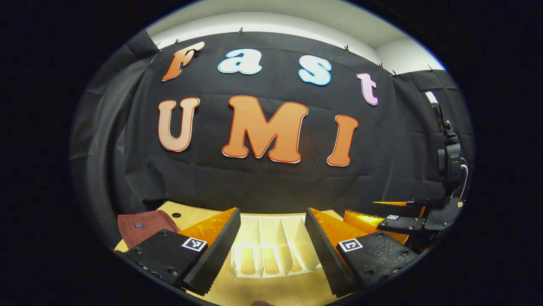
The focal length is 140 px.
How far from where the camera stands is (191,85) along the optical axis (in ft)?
1.657

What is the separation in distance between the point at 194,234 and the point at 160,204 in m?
0.913

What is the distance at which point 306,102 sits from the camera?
0.578 m

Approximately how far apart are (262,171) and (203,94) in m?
0.515

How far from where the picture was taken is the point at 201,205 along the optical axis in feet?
2.218

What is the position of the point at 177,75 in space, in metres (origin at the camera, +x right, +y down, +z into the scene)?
(-0.495, -0.486, 0.471)

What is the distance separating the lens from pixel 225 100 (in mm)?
546

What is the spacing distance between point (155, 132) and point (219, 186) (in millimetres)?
501

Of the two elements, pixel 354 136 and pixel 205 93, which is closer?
pixel 205 93

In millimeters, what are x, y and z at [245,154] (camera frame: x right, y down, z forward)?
(-110, -6, 605)

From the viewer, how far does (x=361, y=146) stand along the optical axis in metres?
0.661

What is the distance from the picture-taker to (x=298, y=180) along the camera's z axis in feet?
2.202

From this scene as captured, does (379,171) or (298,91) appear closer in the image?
(298,91)

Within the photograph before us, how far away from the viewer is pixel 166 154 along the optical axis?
57.7cm

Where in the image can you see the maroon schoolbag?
(142,227)

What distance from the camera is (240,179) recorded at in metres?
0.651

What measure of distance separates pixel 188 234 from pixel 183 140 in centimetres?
64.0
